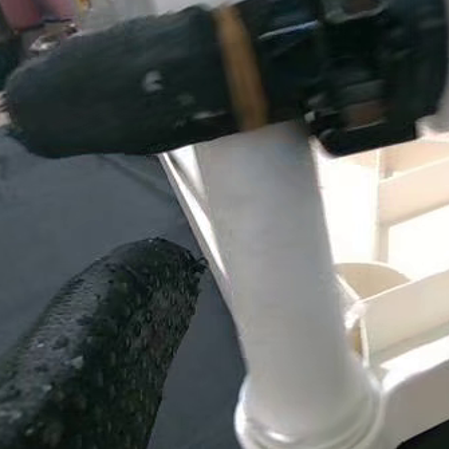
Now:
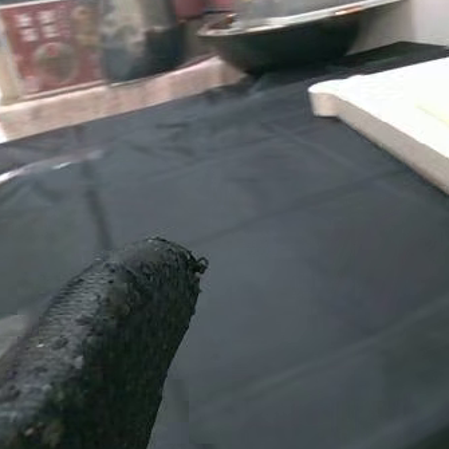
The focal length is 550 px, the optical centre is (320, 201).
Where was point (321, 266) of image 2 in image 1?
hidden
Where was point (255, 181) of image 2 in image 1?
[75, 229]
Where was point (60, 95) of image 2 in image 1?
out of view
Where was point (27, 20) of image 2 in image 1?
out of view
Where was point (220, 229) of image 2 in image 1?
[22, 300]
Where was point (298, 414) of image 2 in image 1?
out of view
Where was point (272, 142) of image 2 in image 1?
[104, 176]
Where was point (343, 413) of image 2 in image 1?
out of view
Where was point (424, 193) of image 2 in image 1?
hidden
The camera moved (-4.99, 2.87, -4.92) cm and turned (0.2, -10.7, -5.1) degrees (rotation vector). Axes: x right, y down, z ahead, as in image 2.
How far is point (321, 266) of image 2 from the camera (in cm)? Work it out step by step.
Match in image 1: hidden, so can't triangulate
Depth by eye ≈ 36.1 cm
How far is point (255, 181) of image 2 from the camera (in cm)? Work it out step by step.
Match in image 1: (75, 229)
Lens distortion: small
Without the rotation = (75, 229) rotated by (-0.2, 10.7, 5.1) degrees = (188, 213)
Disparity in x = 188 - 255 = -67 px
Pixels from centre = 188 - 320 = -132 px
Depth = (focal length * move right - pixels from centre * move ahead) / disparity = (550 * (-4.99) - (-132) * (-4.92)) / (-67) = (-2744.5 - 649.44) / (-67) = -3393.94 / (-67) = 50.7 cm
